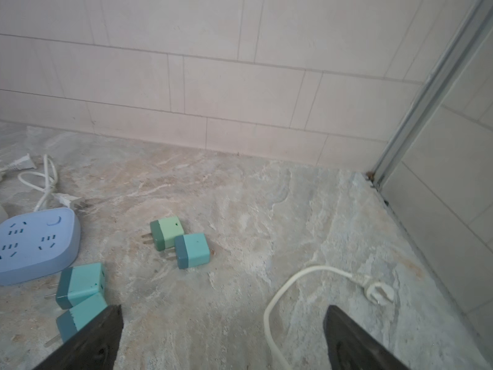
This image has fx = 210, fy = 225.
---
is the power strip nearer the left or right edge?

Left

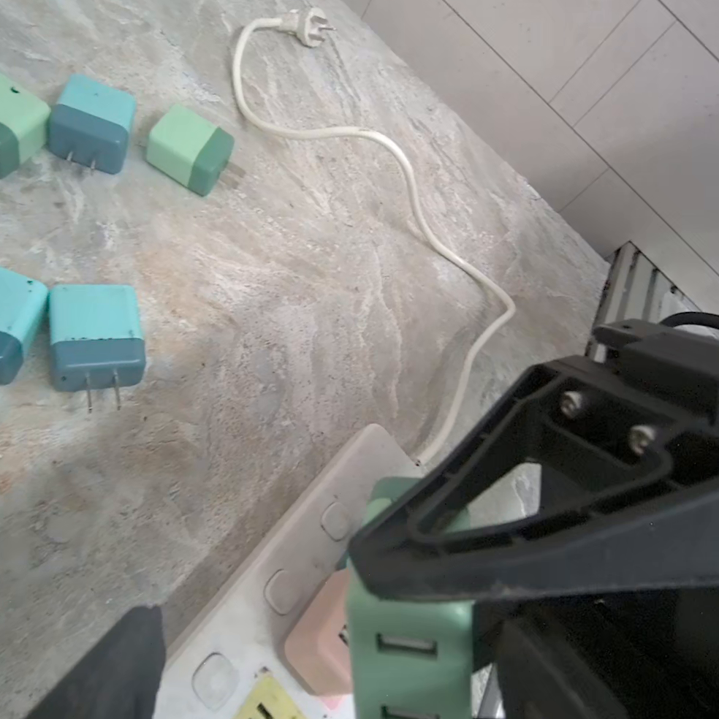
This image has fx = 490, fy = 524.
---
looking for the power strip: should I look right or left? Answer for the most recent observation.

Left

